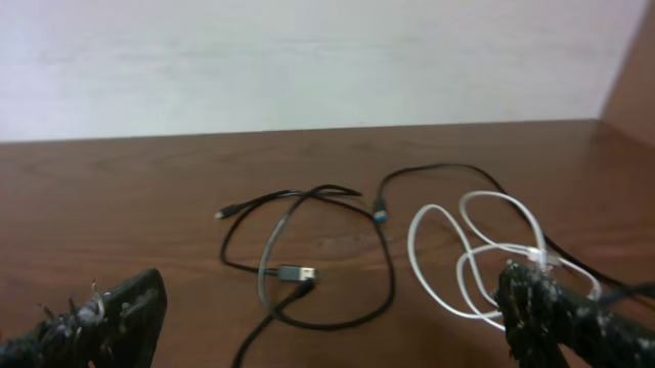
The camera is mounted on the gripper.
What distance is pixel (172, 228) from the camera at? Roughly 15 inches.
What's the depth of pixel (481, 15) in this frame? Roughly 20 inches.
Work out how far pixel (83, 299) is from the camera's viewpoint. Roughly 12 inches.
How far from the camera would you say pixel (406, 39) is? Roughly 21 inches.
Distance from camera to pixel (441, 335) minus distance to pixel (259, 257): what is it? Roughly -3 inches.
